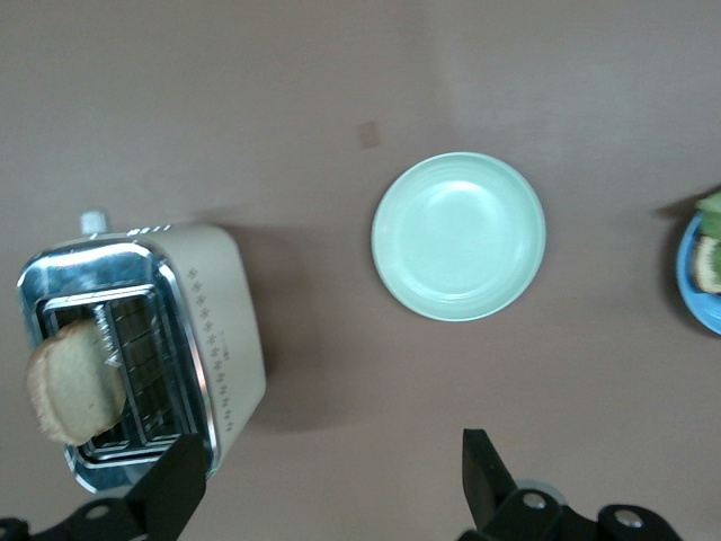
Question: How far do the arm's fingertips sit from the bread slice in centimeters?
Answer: 32.1 cm

